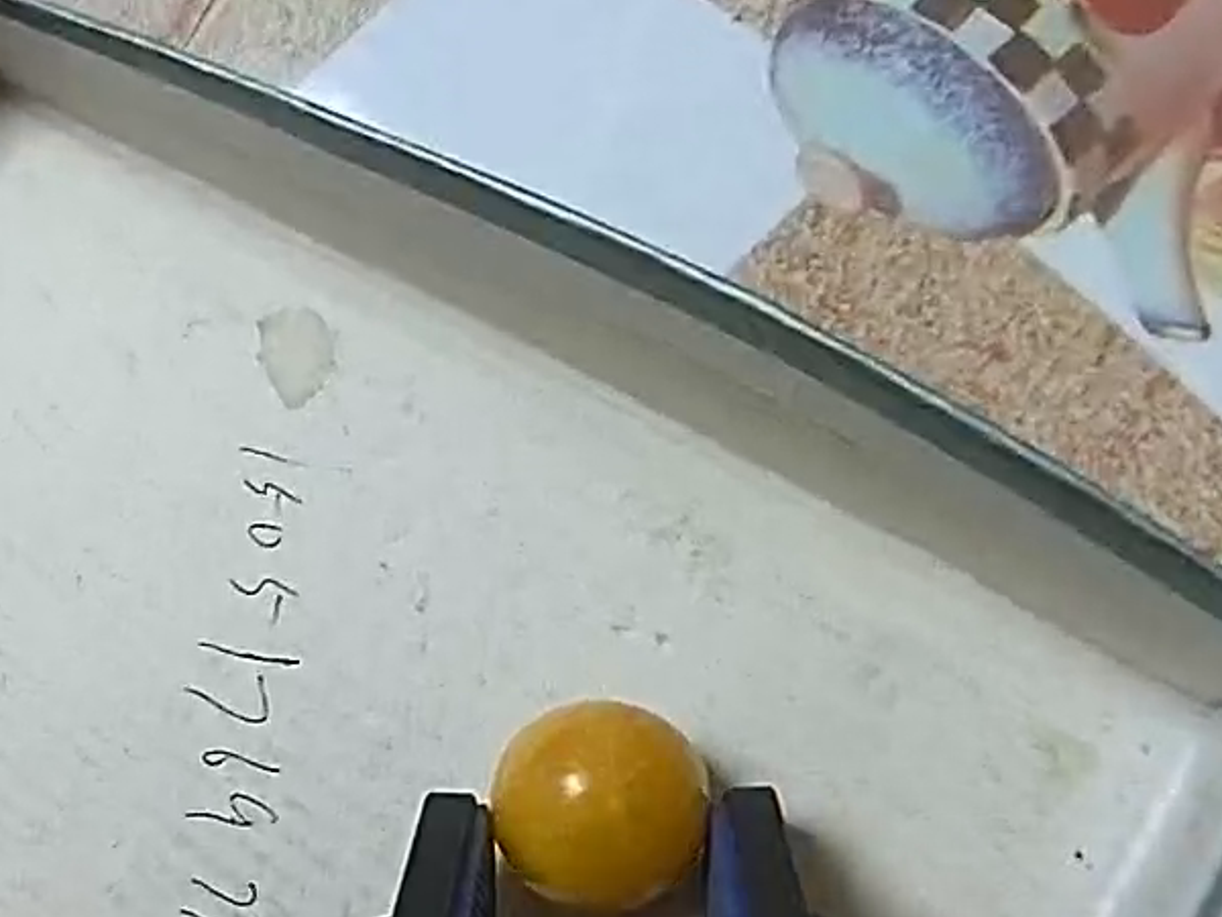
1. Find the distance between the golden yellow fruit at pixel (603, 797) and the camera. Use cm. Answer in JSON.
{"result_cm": 11.5}
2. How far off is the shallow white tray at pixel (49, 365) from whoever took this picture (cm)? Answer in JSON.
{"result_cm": 16.1}
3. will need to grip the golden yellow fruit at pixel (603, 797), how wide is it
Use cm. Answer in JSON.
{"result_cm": 2.1}
